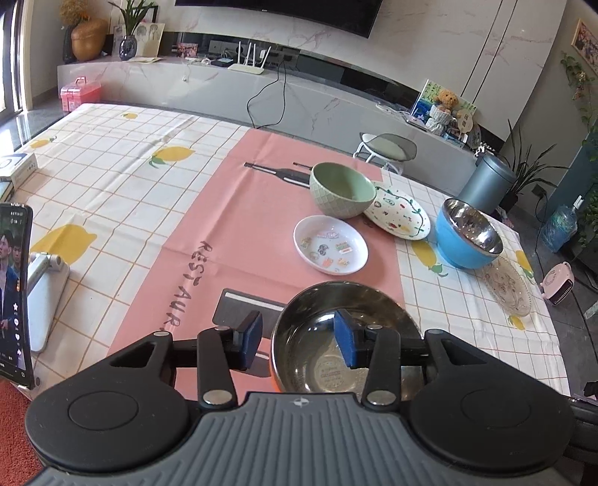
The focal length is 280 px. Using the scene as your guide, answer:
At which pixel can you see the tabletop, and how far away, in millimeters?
[123,187], 324 millimeters

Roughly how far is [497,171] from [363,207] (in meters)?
1.335

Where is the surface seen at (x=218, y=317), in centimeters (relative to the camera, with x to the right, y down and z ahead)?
(-7.5, 6.2, 24.4)

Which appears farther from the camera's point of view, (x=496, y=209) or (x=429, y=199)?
(x=496, y=209)

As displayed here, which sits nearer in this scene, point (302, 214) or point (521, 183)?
point (302, 214)

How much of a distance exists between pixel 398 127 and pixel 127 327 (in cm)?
152.0

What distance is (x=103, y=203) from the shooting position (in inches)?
11.59

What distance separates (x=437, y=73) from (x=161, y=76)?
1634 millimetres

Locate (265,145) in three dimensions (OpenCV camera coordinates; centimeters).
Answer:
(-6.4, -19.4, 49.1)

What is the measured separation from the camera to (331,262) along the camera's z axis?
32.8cm

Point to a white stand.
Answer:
[50, 305]

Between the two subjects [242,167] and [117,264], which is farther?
[242,167]

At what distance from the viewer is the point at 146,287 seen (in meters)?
0.241

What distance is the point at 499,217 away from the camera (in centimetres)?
140.1

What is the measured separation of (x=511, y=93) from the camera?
1.191 m

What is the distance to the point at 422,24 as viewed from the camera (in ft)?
3.521

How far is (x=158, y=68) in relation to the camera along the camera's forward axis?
1.235m

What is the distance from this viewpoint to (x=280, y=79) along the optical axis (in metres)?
1.281

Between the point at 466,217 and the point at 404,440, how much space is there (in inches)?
17.54
